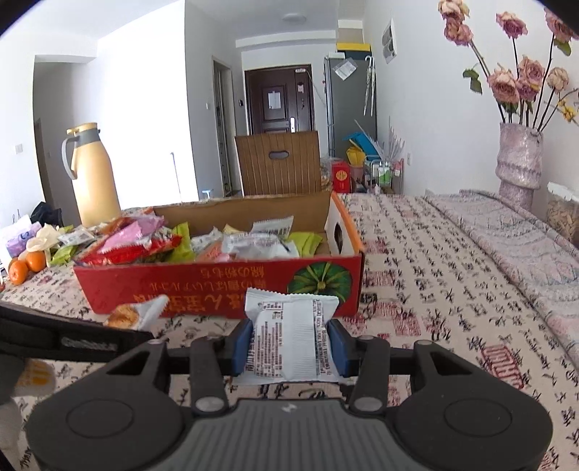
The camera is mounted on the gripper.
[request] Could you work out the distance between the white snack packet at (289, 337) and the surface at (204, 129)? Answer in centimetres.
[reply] approximately 325.1 cm
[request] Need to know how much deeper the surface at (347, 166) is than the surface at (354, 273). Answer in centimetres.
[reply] approximately 165.6 cm
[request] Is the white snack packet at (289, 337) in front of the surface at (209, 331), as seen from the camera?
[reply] yes
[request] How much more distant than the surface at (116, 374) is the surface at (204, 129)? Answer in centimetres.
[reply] approximately 271.3 cm
